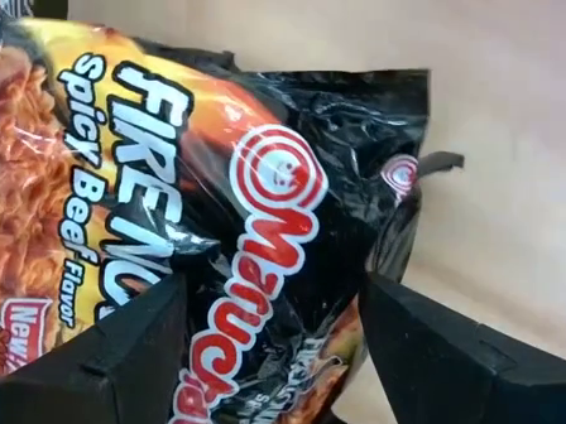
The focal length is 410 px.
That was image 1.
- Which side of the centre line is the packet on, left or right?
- Left
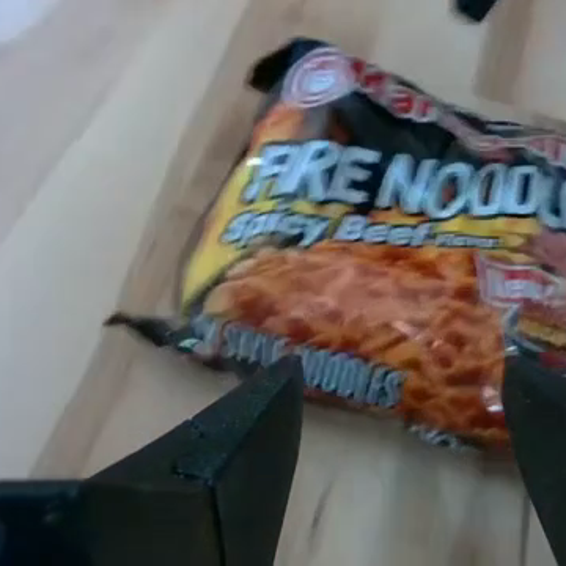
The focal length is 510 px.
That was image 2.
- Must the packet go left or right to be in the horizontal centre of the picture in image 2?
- Left
